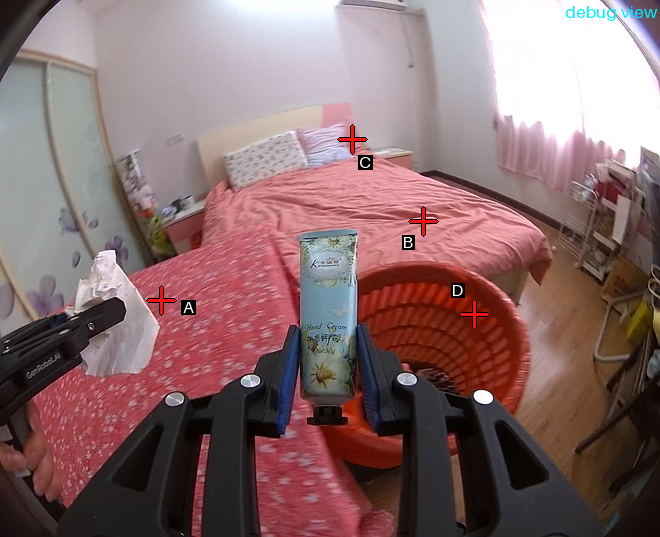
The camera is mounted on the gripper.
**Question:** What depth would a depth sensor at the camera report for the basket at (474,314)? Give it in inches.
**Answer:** 12.8

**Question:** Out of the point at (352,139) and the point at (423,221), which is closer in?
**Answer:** point at (423,221)

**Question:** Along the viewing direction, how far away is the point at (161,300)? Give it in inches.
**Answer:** 14.9

